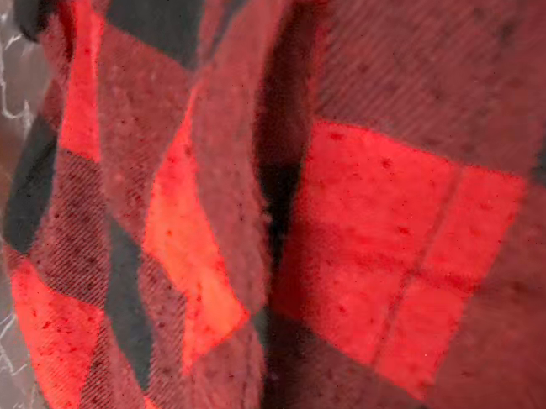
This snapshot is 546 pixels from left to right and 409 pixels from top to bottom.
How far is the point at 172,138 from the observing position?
0.131 m

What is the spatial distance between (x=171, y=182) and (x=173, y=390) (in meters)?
0.046

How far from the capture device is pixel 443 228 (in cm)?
9.2

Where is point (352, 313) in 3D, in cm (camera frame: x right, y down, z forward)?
(1.5, 1.9, 10.4)

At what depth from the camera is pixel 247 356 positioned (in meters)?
0.110

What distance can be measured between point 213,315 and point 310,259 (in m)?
0.025

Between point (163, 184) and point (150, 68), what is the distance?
0.086ft

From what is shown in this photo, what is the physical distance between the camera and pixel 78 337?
6.65 inches

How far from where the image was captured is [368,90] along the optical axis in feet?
0.306

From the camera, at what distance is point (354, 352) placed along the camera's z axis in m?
0.105

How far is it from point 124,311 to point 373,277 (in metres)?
0.079

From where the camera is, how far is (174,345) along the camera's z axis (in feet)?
0.434

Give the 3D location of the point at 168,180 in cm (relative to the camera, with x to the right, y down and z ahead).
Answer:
(-2.4, -0.4, 13.0)

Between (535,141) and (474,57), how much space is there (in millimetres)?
14

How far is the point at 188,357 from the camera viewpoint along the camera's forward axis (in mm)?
127

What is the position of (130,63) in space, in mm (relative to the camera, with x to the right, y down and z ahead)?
(-35, -31, 142)

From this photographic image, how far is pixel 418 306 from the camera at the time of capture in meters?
0.096
